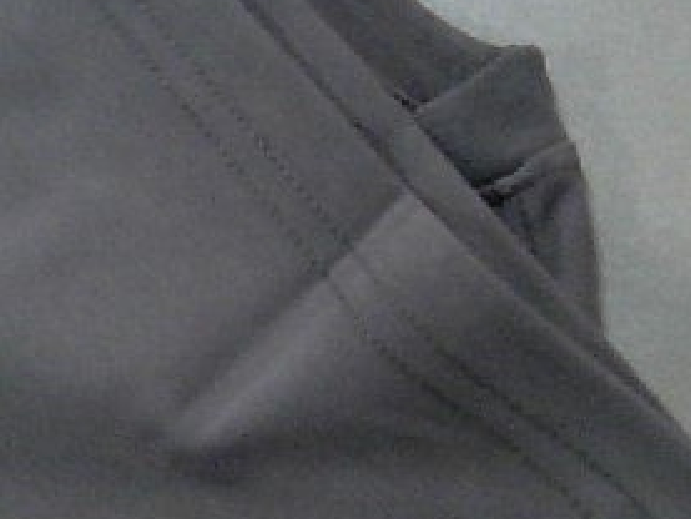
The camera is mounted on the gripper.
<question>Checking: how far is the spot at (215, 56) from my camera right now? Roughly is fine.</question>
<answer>22 cm</answer>
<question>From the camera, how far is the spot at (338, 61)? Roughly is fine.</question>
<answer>21 cm</answer>
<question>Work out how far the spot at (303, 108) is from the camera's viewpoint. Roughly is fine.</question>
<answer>21 cm</answer>
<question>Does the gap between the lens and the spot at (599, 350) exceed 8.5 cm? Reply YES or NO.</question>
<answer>YES</answer>
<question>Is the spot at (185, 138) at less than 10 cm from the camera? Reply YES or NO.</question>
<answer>NO</answer>
